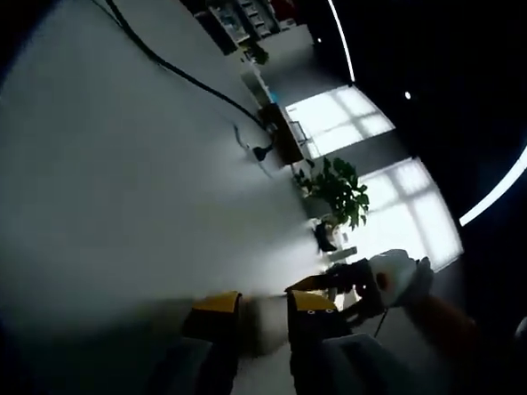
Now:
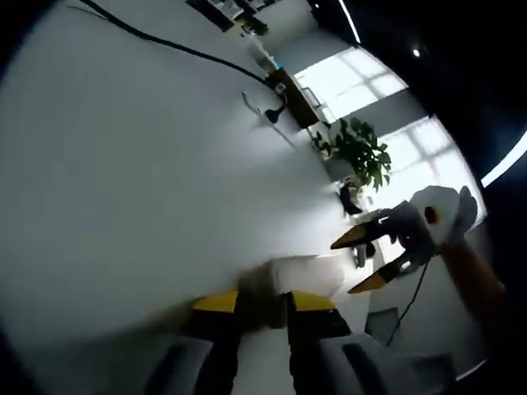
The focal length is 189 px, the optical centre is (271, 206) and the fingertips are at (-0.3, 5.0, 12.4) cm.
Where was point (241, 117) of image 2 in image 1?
[230, 151]
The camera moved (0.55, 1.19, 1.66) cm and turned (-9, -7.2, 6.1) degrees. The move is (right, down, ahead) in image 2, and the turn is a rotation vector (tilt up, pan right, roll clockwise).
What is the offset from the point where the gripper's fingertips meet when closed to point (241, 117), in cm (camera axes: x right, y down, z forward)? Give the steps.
Same point in image 1: (230, 151)
Lens distortion: small
Without the rotation = (230, 151) rotated by (9, 7.2, -6.1) degrees = (245, 122)
Shift in y = 122 - 117 = 5 px, too small to triangulate
Depth ≈ 28.0 cm
Right of the camera ≈ -4.9 cm
Down from the camera ≈ -14.4 cm
From the fingertips = (right, down, depth) - fingertips = (-4.9, -14.4, 28.0) - (-0.3, 5.0, 12.4) = (-4.6, -19.4, 15.6) cm
Would closing now pinch that exact spot? no
